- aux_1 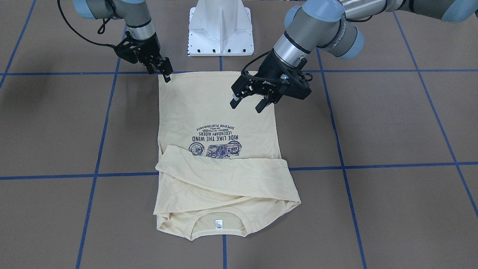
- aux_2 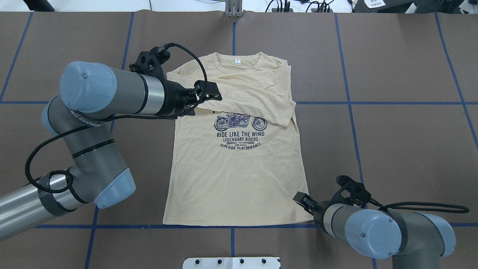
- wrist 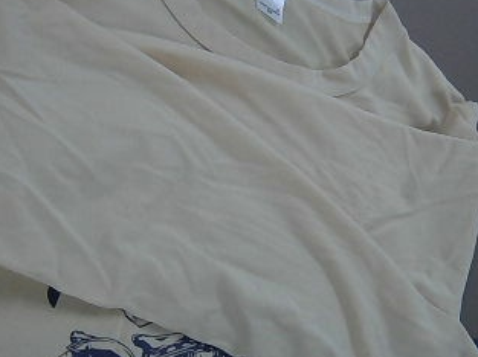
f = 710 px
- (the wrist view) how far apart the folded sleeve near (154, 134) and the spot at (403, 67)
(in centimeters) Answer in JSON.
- {"answer_cm": 20.0}
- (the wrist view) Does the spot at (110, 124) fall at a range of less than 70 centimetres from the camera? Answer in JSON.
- {"answer": true}
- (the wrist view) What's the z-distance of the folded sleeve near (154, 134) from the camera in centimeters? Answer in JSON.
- {"answer_cm": 36.4}
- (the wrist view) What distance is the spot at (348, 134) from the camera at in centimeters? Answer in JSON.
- {"answer_cm": 43.9}
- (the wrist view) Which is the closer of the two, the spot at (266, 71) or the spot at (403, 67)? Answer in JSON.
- {"answer": "spot at (266, 71)"}
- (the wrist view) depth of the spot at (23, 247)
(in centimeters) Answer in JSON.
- {"answer_cm": 31.7}
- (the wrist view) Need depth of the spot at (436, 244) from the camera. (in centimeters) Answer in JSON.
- {"answer_cm": 45.6}
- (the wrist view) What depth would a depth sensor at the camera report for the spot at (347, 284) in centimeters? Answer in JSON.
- {"answer_cm": 41.2}
